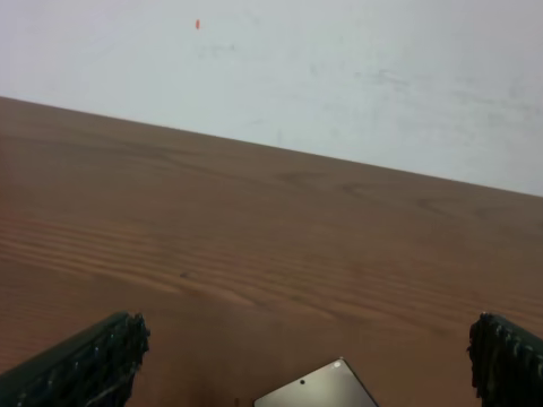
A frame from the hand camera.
Move the jaws to point at the phone: how far each way in millimetres? Just the number. Count right and up as positive.
[+15, -155]
How far does the camera sit from the phone in millimetres? Just the number.
254
